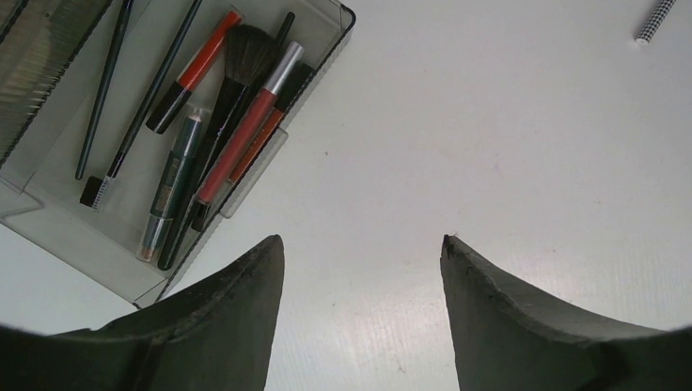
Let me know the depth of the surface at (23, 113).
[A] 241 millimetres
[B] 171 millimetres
[A]
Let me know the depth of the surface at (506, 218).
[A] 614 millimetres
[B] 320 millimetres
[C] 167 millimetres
[B]
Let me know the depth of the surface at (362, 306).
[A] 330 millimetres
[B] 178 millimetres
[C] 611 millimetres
[A]
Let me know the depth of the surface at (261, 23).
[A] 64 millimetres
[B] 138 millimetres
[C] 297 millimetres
[C]
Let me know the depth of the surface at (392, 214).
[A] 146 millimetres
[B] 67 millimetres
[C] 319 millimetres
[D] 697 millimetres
[C]
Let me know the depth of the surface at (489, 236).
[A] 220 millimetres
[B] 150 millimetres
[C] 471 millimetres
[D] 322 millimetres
[D]
